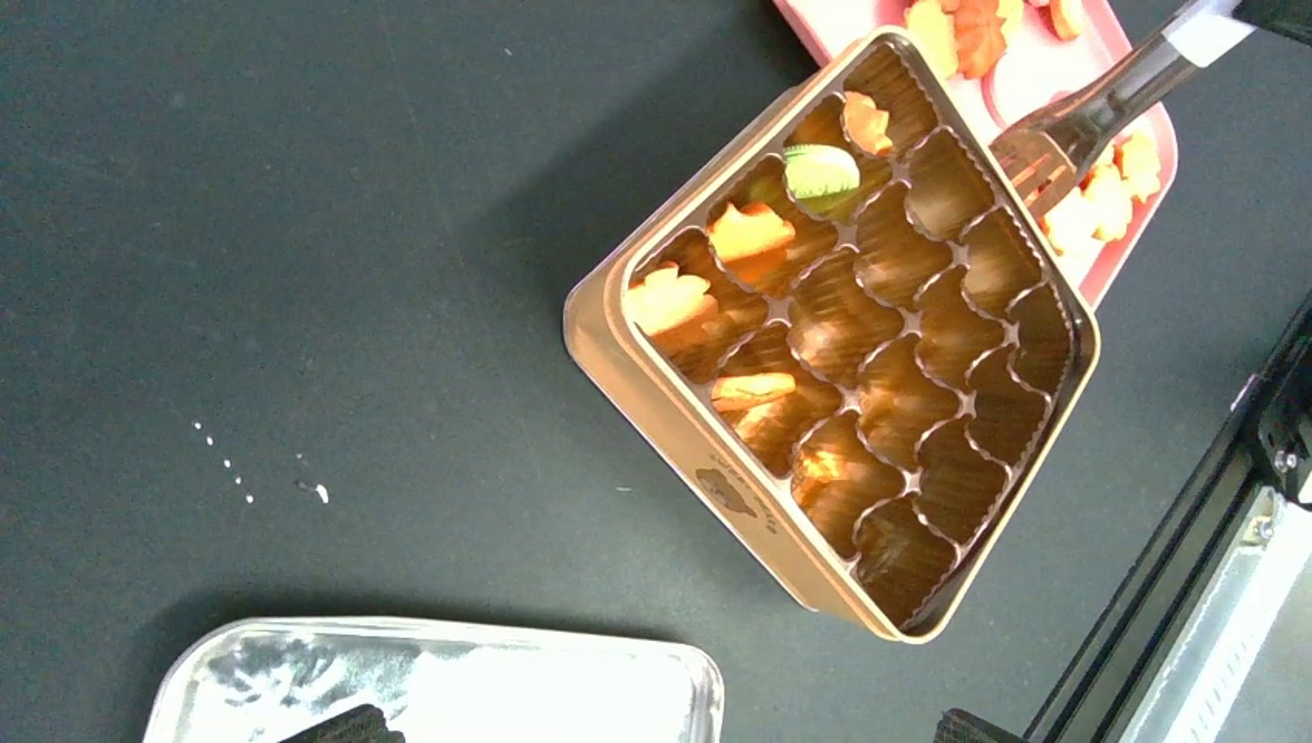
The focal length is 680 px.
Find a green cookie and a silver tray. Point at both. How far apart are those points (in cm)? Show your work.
Green cookie: at (822, 174), depth ≈ 25.5 cm
Silver tray: at (466, 681), depth ≈ 22.5 cm
Difference across the image ≈ 21.9 cm
Depth difference = 25.5 - 22.5 = 3.0 cm
Straight-line distance = sqrt(difference across the image^2 + depth difference^2) = sqrt(21.9^2 + 3.0^2) = 22.1 cm
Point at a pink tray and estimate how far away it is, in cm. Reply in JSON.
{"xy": [1045, 68], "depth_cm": 38.7}
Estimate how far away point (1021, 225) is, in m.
0.291
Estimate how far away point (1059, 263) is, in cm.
29.3
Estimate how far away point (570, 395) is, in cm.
25.3
